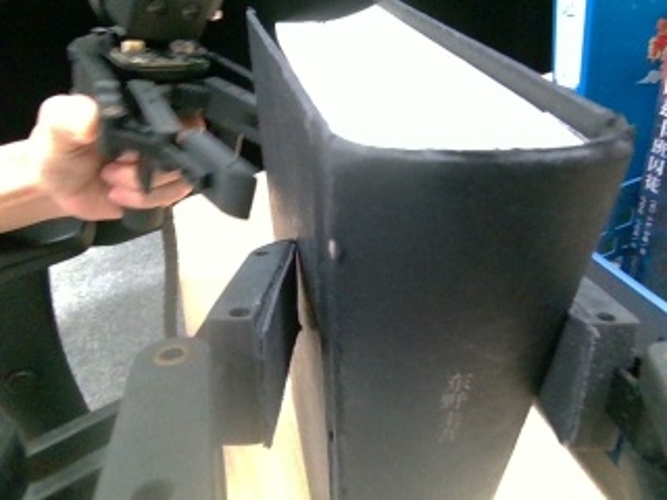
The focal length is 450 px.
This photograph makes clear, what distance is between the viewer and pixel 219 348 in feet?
0.238

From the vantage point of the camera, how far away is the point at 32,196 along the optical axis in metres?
0.329

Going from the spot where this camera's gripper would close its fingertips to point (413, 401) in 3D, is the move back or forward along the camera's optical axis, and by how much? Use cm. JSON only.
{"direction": "back", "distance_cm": 3.6}

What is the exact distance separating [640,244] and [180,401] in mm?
269

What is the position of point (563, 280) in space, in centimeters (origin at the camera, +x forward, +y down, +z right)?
(6.6, 0.5, 3.5)

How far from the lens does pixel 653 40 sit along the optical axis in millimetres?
236

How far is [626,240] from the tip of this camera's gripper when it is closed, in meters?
0.215

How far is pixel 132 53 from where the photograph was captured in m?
0.234

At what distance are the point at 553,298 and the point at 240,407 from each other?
0.171 ft

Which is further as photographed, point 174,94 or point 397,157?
point 174,94

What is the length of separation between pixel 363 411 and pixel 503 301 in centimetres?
3.1

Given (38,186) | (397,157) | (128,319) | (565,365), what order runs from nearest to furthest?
(397,157), (565,365), (38,186), (128,319)

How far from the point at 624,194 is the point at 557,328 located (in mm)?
206

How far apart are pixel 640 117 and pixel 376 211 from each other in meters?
0.279

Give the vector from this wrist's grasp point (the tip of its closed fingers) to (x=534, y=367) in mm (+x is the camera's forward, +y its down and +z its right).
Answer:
(-35, 14, 20)

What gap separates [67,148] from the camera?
26.8 cm

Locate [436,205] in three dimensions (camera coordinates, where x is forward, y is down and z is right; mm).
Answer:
(55, -6, 13)

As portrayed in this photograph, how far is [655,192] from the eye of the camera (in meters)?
0.223

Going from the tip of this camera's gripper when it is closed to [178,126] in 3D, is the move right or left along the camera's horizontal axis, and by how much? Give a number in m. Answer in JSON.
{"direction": "left", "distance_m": 0.081}

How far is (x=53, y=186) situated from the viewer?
0.306m

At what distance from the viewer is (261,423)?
0.075 metres

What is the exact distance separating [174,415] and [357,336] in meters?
0.027

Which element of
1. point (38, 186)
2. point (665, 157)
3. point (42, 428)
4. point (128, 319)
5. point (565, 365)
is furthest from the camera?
point (128, 319)

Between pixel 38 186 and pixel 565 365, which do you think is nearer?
pixel 565 365

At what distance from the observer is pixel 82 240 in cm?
38.3

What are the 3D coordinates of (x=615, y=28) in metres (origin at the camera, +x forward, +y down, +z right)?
(0.229, -0.117, 0.149)

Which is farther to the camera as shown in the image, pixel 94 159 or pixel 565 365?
pixel 94 159
